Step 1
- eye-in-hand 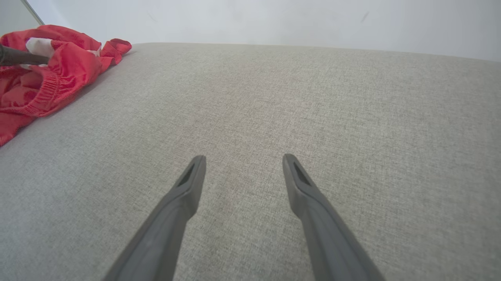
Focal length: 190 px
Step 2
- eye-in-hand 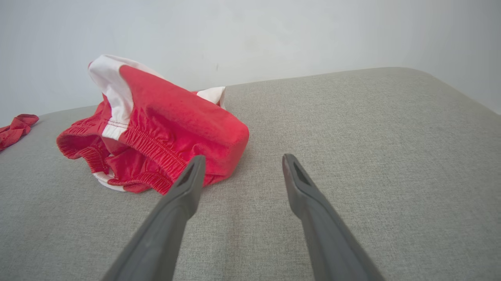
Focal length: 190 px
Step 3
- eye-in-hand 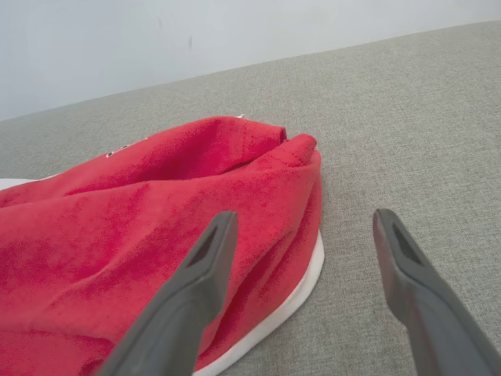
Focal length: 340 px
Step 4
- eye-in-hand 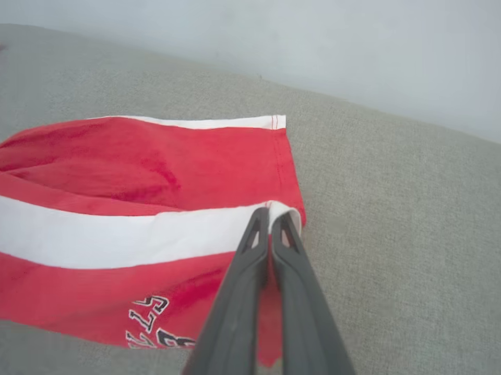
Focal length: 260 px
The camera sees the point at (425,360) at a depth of 6.9in.
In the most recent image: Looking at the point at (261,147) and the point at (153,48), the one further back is the point at (153,48).
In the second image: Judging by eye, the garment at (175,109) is 6.4in from the camera.
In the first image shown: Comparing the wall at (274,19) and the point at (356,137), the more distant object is the wall at (274,19).
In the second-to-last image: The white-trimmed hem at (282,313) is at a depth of 6.2in.
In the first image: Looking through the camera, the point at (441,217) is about 3.9in away.
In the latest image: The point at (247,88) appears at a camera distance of 14.9in.
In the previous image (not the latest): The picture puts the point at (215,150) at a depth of 7.8in.
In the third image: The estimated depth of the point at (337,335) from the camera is 5.7in.
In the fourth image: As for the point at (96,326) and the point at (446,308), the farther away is the point at (446,308).
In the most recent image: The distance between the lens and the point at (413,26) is 14.7in.
